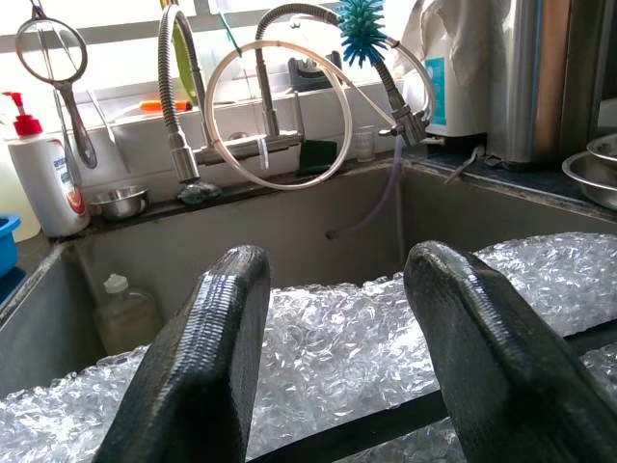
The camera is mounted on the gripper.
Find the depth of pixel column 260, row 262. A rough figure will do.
9 cm.

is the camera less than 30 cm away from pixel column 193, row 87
No.

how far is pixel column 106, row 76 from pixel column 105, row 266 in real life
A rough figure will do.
29 cm.

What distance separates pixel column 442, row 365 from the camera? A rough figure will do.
8 cm.

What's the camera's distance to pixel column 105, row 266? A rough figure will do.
57 cm.

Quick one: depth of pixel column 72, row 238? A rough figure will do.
54 cm.

